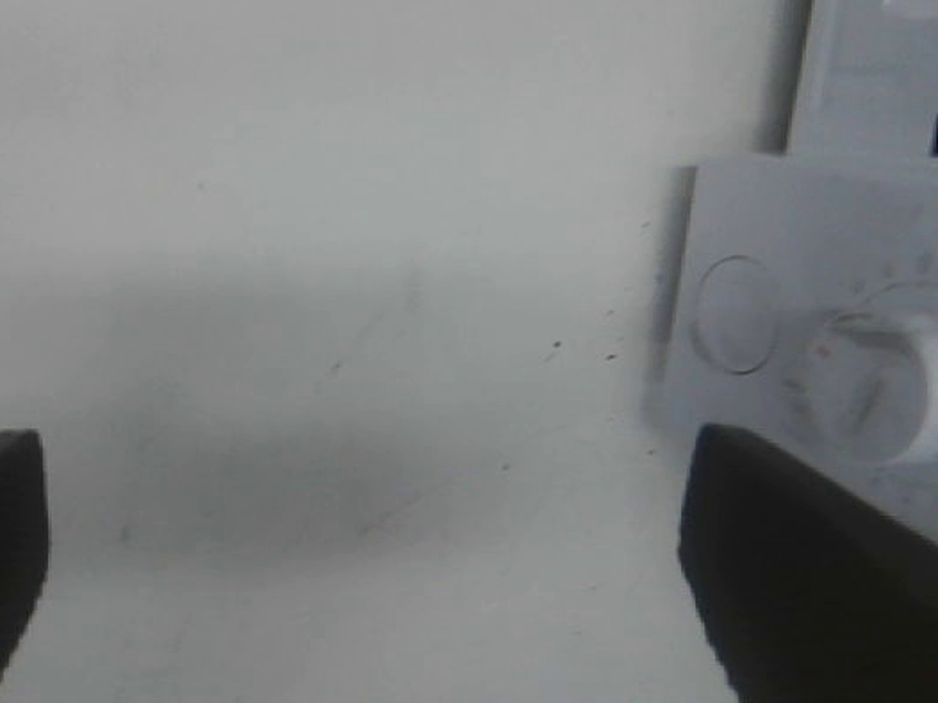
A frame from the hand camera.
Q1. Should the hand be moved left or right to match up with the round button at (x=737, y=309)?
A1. Right.

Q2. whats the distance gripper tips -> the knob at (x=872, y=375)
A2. 0.154 m.

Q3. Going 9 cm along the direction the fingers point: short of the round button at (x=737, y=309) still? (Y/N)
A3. Y.

